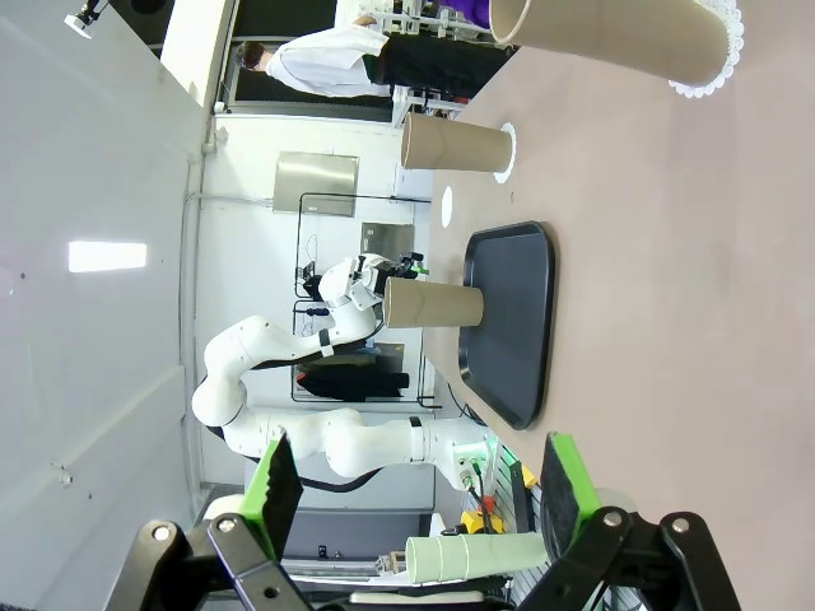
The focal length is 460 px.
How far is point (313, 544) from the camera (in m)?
4.820
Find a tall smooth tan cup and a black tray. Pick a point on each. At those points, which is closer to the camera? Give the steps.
Tall smooth tan cup: pixel (414, 304), depth ≈ 72.4 cm
Black tray: pixel (507, 260), depth ≈ 65.2 cm
Compare the depths: 65.2 < 72.4
Closer: black tray
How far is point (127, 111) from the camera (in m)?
2.503
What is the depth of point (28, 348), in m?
1.701
